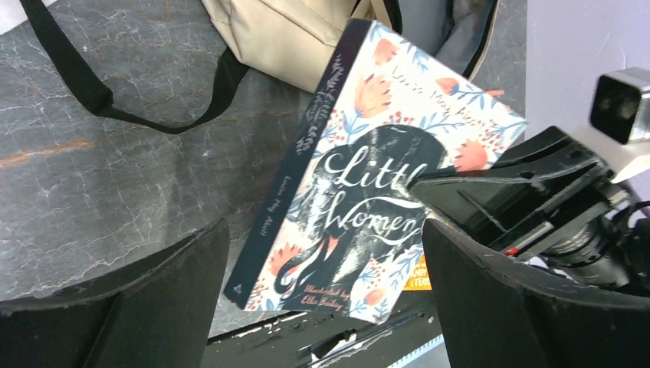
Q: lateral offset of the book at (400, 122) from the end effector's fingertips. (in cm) right 4.8cm
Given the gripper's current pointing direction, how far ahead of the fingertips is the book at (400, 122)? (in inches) 3.4in
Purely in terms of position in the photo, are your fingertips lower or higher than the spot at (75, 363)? higher
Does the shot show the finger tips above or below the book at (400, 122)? below
